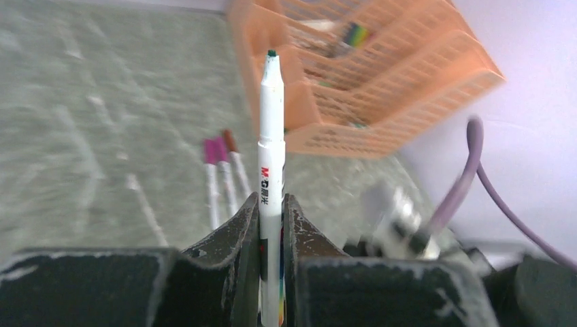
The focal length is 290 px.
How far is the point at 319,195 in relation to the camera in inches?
19.96

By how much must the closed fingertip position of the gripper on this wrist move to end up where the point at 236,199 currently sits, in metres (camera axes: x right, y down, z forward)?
(-0.064, 0.030, 0.254)

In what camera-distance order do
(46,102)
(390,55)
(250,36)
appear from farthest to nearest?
(390,55) → (250,36) → (46,102)

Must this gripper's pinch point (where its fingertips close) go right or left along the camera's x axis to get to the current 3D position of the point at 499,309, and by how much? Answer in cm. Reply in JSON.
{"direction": "right", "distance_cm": 14.4}

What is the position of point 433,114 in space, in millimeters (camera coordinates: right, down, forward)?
(264, -93, 528)

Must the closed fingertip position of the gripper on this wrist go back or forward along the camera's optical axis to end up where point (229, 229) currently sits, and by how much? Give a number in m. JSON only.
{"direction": "back", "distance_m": 0.055}

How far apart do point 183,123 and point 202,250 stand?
375 millimetres

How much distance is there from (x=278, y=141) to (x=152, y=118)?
35.2 centimetres

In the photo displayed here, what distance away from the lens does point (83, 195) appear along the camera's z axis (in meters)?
0.31

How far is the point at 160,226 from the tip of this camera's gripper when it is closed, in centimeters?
24.1

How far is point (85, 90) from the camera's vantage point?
1.191ft

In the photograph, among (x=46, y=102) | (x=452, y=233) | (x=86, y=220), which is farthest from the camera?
(x=452, y=233)

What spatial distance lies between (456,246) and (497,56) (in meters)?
0.43

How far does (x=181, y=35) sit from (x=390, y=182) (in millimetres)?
507

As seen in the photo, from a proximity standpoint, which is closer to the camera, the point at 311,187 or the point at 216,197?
the point at 216,197

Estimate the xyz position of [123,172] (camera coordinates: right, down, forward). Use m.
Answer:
(-0.193, 0.008, 0.342)

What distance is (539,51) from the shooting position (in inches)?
21.95

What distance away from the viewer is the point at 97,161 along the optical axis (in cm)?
33.2

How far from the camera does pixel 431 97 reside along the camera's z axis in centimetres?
47.3

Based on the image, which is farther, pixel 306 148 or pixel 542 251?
pixel 542 251

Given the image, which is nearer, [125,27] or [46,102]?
[46,102]

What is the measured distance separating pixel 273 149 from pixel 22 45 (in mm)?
419

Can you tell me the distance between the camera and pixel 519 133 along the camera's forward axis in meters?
0.61

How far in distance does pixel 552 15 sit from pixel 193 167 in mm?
688

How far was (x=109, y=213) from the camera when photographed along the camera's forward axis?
1.030 feet

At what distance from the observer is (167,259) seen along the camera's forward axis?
34mm

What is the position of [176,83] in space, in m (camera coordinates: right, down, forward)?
(-0.170, -0.125, 0.448)
